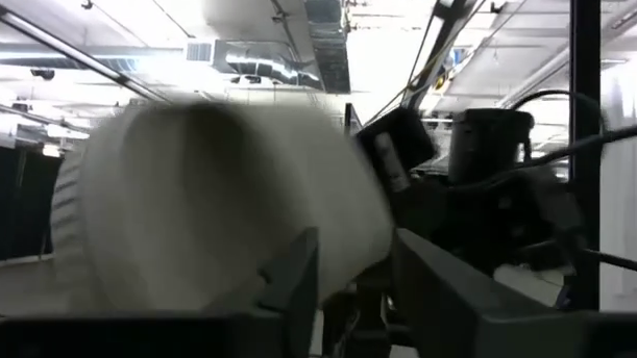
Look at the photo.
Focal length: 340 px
pixel (427,280) depth from viewpoint (inches) ... 3.0
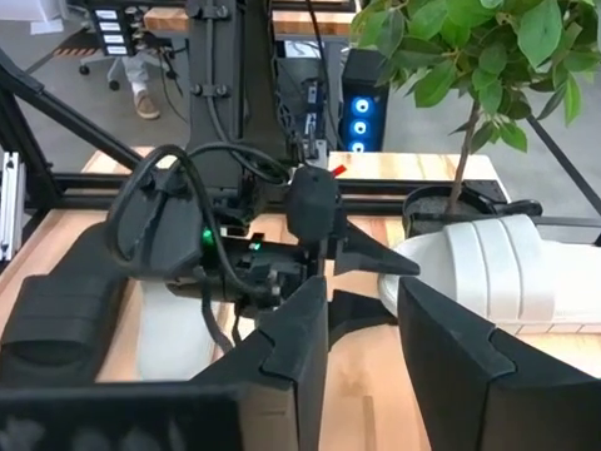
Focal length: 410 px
pixel (288,351) depth from viewpoint (inches) ... 2.7
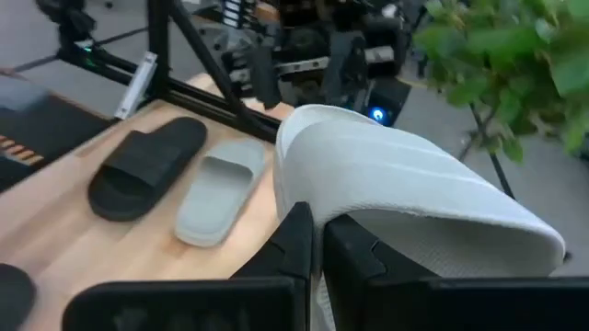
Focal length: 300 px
pixel (462,28) depth from viewpoint (inches) ... 12.6
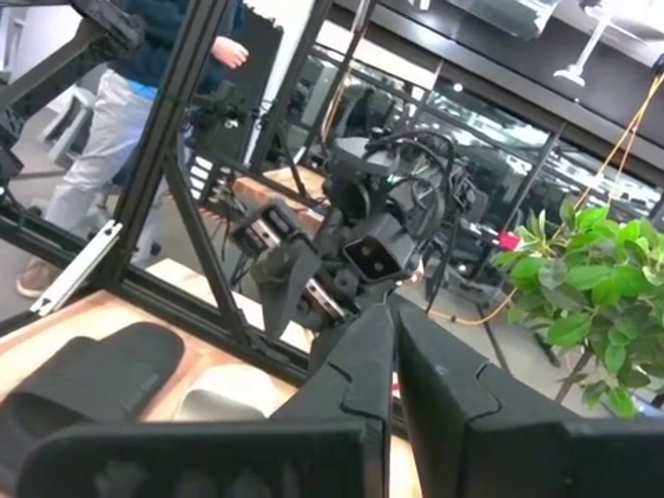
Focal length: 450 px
pixel (435,22) depth from viewpoint (inches) ... 162.0
